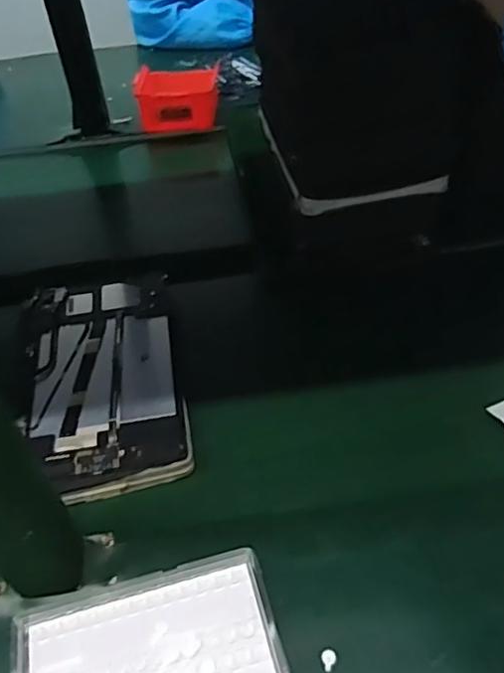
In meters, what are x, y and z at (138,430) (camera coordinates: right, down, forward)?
(-0.100, 0.082, 0.503)

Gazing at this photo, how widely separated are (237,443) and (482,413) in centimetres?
23.1

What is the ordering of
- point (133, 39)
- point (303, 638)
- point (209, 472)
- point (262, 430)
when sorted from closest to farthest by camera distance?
point (303, 638) → point (209, 472) → point (262, 430) → point (133, 39)

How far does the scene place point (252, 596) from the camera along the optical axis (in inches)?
15.67

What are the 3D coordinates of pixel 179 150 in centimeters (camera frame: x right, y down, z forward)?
(-12.2, -31.1, 94.3)

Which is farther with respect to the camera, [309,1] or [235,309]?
[235,309]

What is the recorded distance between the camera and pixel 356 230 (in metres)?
0.641

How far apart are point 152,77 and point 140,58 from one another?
0.365m

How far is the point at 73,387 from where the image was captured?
54.4cm

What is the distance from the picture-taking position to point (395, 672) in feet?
1.296

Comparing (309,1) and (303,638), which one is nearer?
(303,638)

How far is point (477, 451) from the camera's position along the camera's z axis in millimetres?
509

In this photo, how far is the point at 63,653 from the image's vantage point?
1.245ft

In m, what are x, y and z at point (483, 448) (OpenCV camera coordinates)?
(0.202, 0.098, 0.510)

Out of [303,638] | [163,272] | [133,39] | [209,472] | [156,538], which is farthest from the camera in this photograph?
[133,39]

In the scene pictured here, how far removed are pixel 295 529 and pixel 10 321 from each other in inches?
14.03

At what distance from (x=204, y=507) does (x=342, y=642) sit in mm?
148

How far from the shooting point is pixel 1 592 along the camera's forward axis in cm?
43.2

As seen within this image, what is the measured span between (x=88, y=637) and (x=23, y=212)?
1.348m

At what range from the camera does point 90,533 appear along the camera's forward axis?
0.455 m

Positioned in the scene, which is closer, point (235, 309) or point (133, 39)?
point (235, 309)

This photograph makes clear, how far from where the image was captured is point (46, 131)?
123.2 cm

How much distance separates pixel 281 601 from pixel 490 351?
340mm
